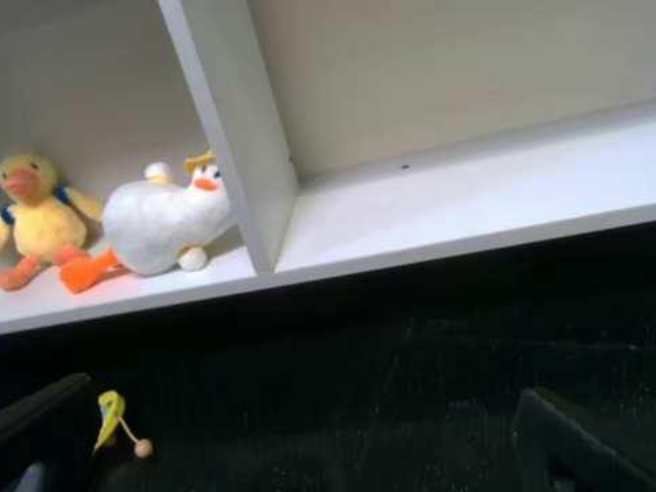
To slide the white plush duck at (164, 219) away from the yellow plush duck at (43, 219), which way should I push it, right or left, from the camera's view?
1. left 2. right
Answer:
2
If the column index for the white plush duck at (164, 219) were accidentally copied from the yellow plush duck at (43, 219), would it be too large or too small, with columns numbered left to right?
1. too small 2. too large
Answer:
1
